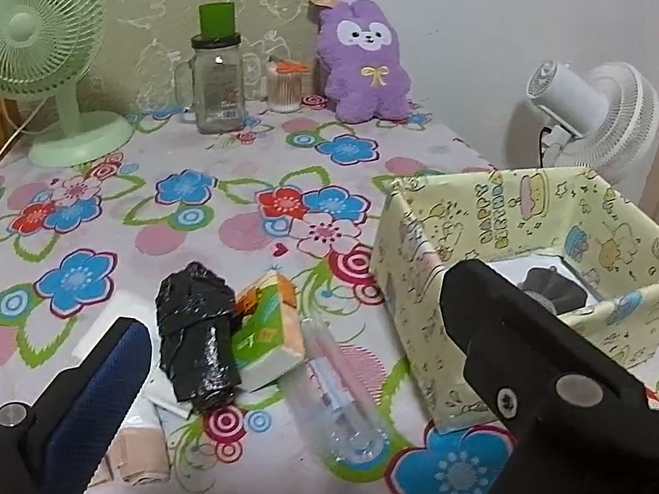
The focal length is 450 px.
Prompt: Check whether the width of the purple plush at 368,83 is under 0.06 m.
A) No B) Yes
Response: A)

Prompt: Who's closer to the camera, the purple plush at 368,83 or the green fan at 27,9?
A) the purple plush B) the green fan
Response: B)

